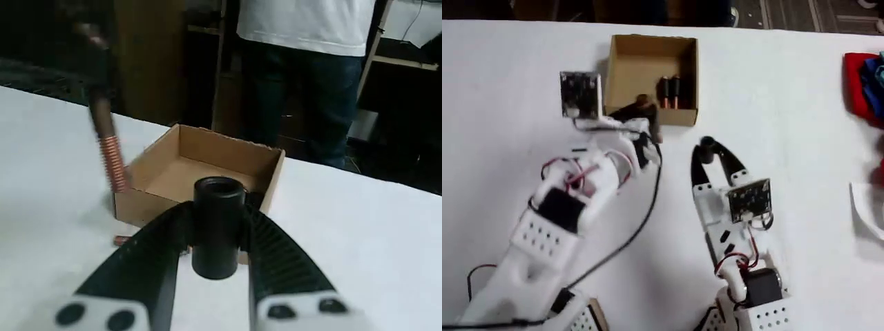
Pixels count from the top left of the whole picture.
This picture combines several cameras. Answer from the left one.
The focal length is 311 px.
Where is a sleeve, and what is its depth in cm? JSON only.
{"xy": [217, 238], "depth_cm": 13.0}
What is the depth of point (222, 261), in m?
0.135
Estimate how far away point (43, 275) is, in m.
0.267
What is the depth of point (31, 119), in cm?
51.3
